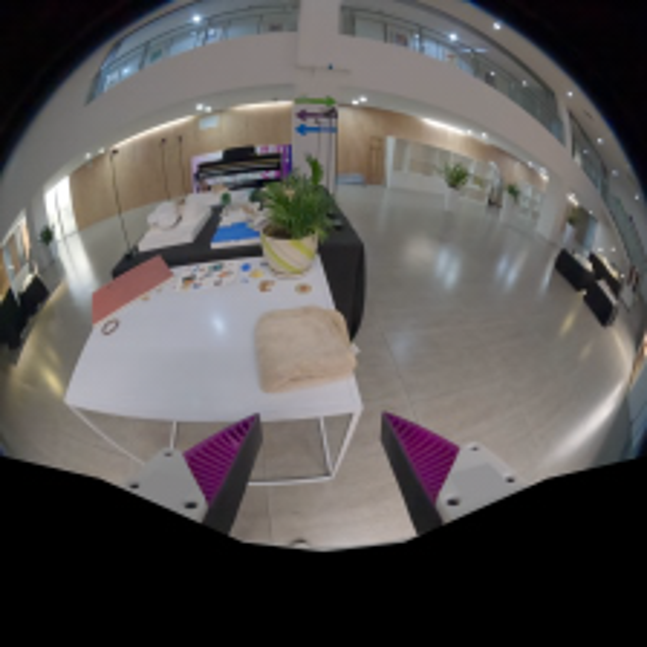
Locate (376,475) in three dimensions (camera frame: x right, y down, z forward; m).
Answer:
(0.256, 0.737, 1.042)

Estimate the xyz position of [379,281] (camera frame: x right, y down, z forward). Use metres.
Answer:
(0.517, -0.380, 2.286)

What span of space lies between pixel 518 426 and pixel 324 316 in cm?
156.6

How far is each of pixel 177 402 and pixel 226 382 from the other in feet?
0.40

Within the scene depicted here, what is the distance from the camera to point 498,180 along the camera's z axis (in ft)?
16.41

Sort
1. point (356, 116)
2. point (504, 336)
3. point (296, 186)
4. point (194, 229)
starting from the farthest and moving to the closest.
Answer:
point (356, 116), point (504, 336), point (194, 229), point (296, 186)

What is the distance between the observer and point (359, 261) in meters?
1.07

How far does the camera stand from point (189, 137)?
12.678ft

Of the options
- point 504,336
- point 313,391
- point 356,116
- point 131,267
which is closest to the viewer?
point 313,391

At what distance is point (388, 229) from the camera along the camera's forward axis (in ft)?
10.65

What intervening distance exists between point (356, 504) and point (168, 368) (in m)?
0.98

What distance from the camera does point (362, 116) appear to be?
13.916ft

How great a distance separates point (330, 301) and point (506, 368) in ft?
5.46

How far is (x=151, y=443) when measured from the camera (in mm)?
1038

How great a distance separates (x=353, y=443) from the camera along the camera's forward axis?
1178 millimetres

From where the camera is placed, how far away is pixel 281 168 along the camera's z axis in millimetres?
3345

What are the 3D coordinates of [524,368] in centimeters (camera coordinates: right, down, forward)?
(162.0, 37.0, 153.0)

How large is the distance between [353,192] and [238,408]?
5229 millimetres

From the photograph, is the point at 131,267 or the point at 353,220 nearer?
the point at 131,267

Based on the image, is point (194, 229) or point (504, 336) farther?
point (504, 336)

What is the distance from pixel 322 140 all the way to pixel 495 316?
10.460 ft

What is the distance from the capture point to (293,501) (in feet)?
3.07

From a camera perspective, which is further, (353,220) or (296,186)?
(353,220)
